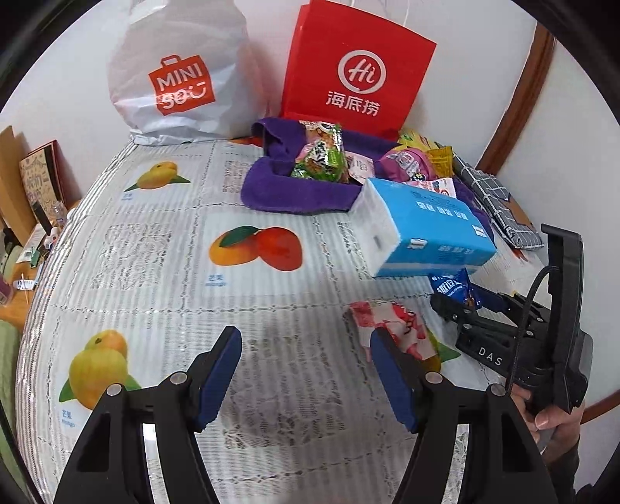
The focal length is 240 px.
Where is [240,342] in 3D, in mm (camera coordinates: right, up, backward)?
(-33, -37, -114)

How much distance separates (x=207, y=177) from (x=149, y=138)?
170mm

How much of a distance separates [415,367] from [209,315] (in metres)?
0.136

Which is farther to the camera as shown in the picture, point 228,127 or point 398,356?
point 228,127

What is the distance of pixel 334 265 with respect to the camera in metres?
0.212

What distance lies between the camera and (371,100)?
0.327 meters

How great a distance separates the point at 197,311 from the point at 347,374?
11.5cm

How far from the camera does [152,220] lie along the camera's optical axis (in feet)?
0.654

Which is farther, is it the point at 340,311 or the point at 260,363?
the point at 340,311

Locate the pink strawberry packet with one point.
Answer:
(391,330)

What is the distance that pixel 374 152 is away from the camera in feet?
1.293

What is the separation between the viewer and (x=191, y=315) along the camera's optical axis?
15.4cm

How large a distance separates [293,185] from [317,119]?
225mm

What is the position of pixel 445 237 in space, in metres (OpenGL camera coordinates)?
(0.124, 0.028, -0.185)

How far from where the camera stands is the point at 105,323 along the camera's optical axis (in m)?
0.129

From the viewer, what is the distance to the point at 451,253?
19.8 cm

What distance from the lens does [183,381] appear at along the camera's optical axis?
2.75 inches

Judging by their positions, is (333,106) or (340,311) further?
(333,106)
